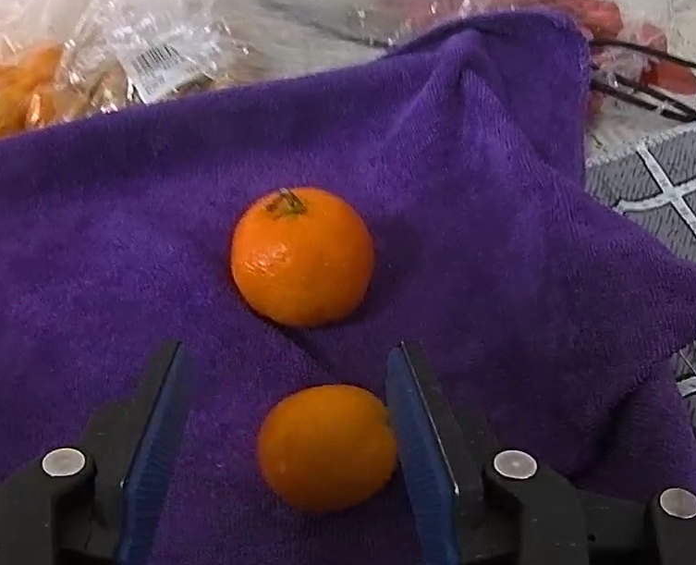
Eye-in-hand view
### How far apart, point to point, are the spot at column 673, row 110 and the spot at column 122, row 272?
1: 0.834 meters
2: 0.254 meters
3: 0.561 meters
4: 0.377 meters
2

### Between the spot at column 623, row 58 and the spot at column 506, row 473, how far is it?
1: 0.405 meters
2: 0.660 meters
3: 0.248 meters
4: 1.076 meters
3

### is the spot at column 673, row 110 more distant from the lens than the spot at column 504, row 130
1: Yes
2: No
1

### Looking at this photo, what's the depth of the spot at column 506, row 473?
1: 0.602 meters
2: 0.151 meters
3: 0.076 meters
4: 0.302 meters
3

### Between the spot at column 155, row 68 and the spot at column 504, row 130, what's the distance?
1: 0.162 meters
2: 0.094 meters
1

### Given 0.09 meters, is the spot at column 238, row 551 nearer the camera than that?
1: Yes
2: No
2

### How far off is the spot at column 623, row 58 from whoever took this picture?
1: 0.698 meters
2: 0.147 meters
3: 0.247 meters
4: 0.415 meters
3

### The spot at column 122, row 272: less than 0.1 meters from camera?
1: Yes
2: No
2

